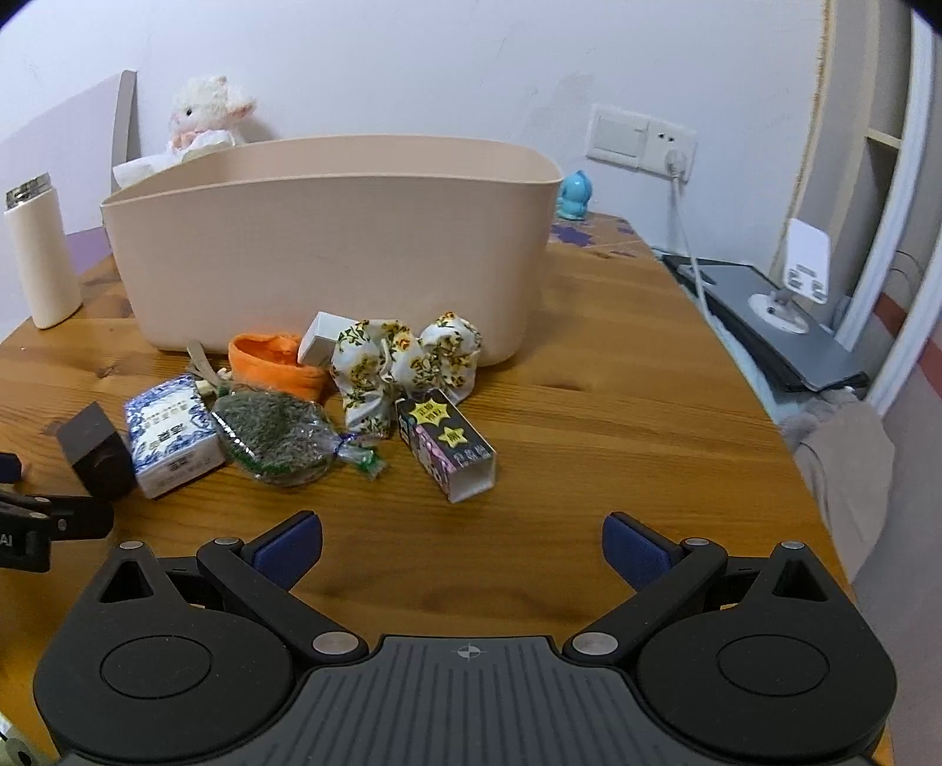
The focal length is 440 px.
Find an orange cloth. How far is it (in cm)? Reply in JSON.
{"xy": [259, 360], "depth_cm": 21.8}
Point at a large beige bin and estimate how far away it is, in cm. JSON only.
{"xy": [253, 237], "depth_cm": 19.2}
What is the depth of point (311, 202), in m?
0.180
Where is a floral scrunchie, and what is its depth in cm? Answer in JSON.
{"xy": [377, 363], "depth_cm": 19.7}
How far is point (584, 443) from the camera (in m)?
0.230
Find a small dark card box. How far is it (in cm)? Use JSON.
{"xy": [436, 432], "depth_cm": 19.3}
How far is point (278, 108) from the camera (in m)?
0.519
